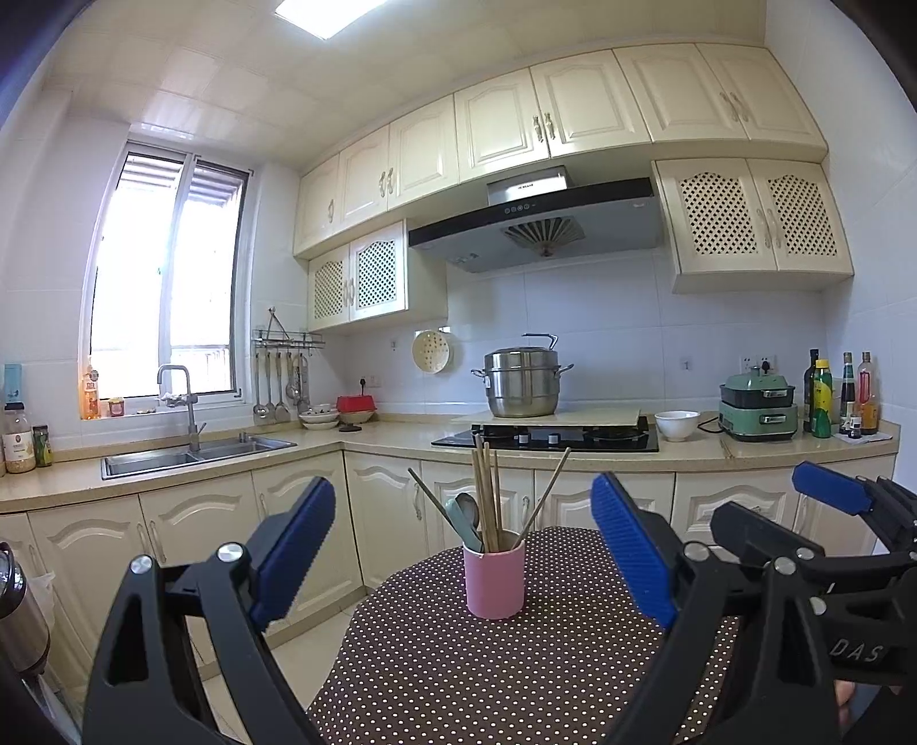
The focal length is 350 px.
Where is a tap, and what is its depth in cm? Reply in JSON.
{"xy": [189, 399], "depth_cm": 105.0}
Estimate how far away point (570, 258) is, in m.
1.246
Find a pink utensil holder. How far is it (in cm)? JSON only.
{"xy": [494, 577], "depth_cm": 36.6}
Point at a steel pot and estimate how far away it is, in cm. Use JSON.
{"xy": [520, 376], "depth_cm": 105.8}
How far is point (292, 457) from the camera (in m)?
1.064
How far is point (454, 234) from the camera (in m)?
1.077
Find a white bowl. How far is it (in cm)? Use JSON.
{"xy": [676, 425], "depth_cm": 83.7}
